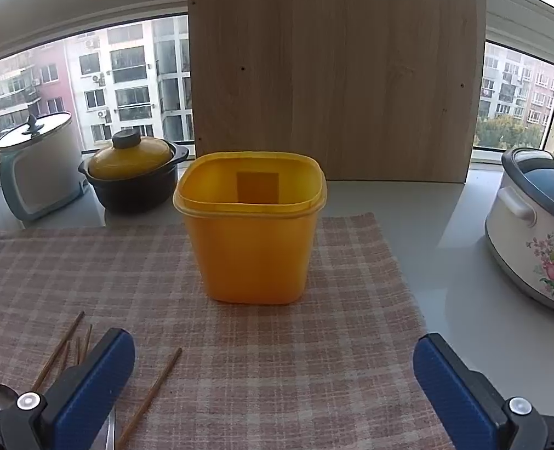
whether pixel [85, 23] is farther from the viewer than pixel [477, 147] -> no
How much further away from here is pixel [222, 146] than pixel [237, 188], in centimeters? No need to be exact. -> The extra depth of pixel [222, 146] over pixel [237, 188] is 18 centimeters.
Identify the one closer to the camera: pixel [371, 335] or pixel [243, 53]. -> Depth-wise, of pixel [371, 335] and pixel [243, 53], the nearer is pixel [371, 335].
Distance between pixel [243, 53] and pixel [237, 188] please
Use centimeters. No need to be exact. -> Pixel [243, 53] and pixel [237, 188] sit about 26 centimeters from each other.
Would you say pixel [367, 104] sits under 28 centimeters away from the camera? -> no
